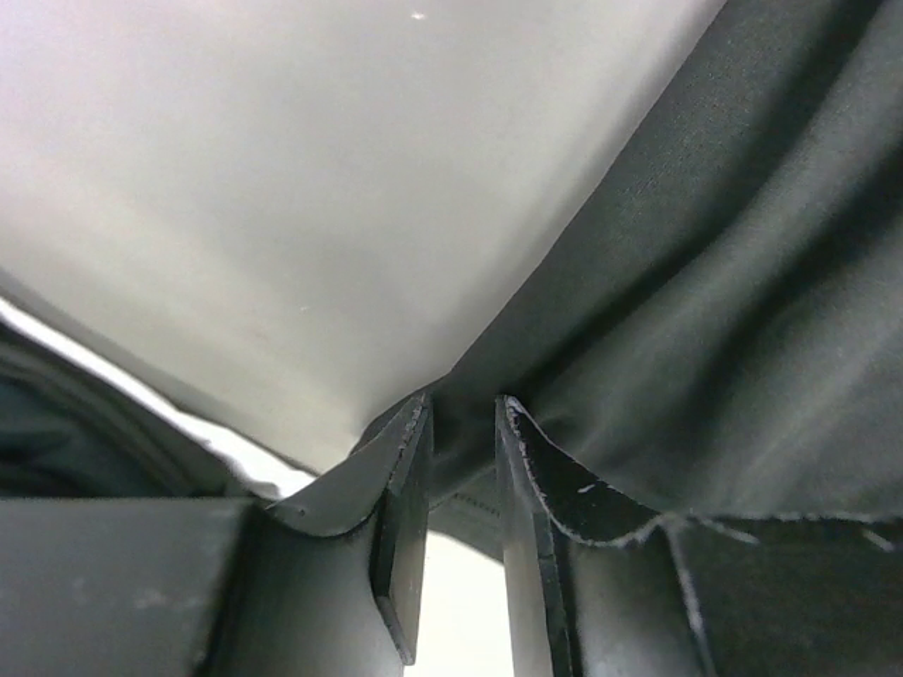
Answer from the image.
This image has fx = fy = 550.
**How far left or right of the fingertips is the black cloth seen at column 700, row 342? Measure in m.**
Looks like 0.053m to the right.

